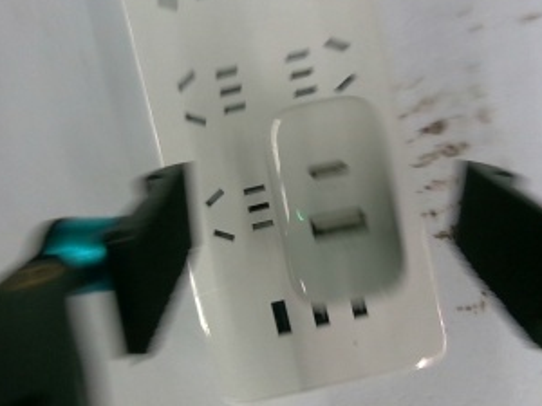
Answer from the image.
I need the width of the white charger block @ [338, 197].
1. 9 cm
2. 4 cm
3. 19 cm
2. 4 cm
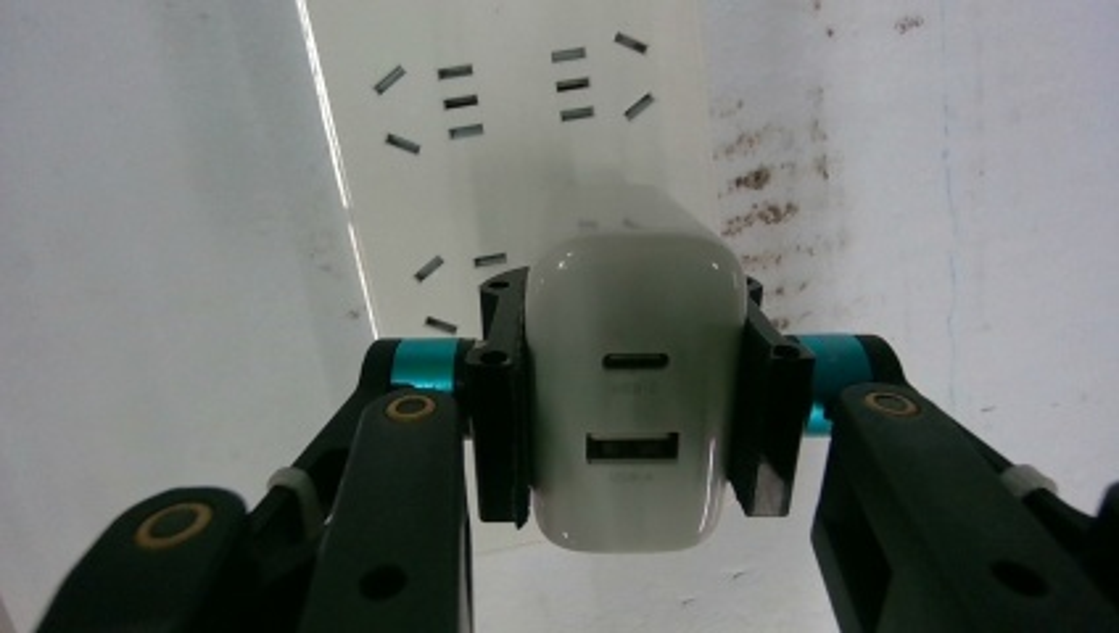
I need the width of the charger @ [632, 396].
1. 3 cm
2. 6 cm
1. 3 cm
